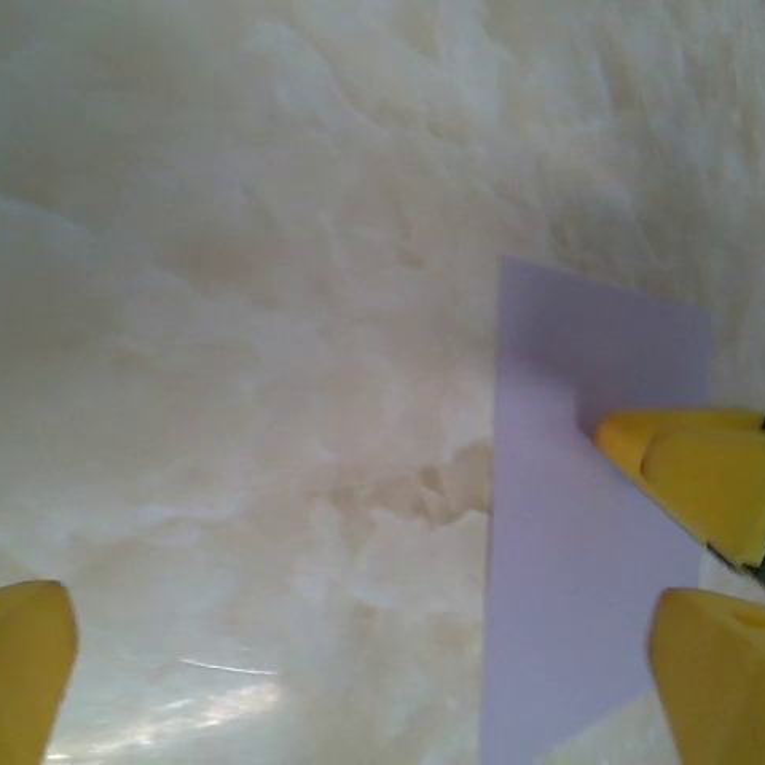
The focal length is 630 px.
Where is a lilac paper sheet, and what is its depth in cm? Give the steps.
Position in the image: (584, 553)
Edges: (586, 727), (606, 287)
Size in the image = sqrt((606 - 586)^2 + (727 - 287)^2) = 440 px
Physical size: about 19.5 cm
Distance = focal length * physical size / size in the image = 630 * 19.5 / 440 = 27.9 cm
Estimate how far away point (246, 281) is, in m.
0.159
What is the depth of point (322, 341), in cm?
17.6
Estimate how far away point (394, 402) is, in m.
0.194
